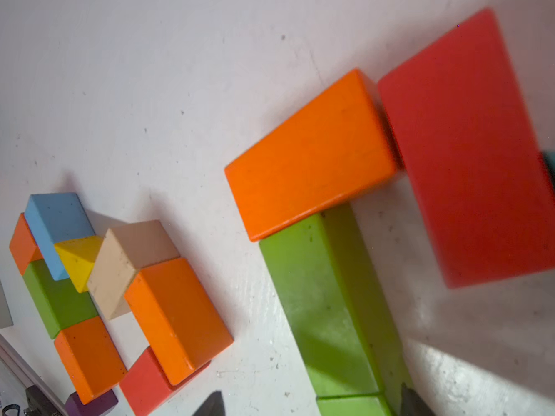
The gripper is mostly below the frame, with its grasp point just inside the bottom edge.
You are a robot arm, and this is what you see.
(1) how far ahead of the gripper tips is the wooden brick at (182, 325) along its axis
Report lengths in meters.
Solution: 0.06 meters in the pointing direction.
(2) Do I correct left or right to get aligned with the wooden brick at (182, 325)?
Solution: Should be left.
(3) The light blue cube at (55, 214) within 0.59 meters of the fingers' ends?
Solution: Yes.
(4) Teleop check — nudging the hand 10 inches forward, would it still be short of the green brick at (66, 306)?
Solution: No.
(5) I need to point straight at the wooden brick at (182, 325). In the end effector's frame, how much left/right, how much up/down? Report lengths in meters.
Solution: It's 0.08 meters to the left and 0.02 meters down in the gripper's frame.
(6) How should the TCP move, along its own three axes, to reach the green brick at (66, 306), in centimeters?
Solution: The TCP reaches the green brick at (66, 306) after a tool-frame translation of 22 centimeters to the left, 7 centimeters down and 14 centimeters forward.
